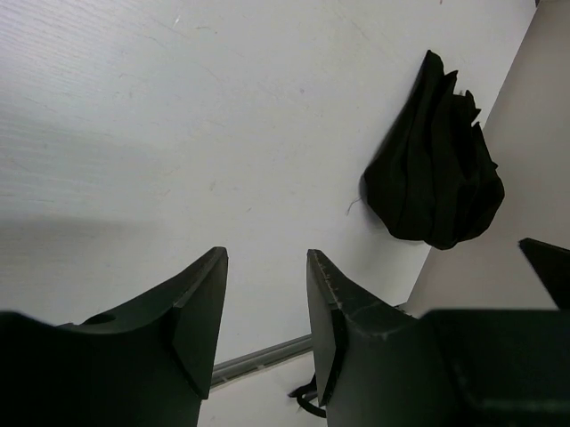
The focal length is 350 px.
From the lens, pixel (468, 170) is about 53.3 centimeters away.
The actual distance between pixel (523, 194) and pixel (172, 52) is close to 75.7 centimeters.
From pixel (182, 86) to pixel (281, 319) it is 31.6 centimeters.
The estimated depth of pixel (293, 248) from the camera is 40.5 centimeters.
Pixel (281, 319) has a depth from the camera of 45.0 centimeters.
